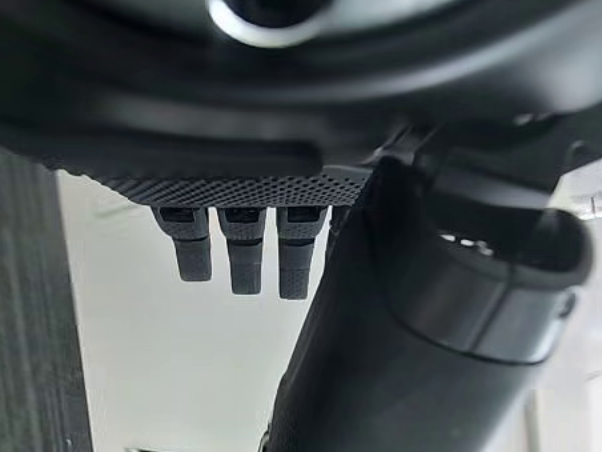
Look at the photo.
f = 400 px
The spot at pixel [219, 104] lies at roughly 2.0 inches from the camera.
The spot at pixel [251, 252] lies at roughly 6.6 inches from the camera.
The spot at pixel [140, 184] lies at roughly 3.5 inches from the camera.
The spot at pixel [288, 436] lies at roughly 2.5 inches from the camera.
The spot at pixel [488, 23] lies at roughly 1.8 inches from the camera.
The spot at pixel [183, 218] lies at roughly 5.5 inches from the camera.
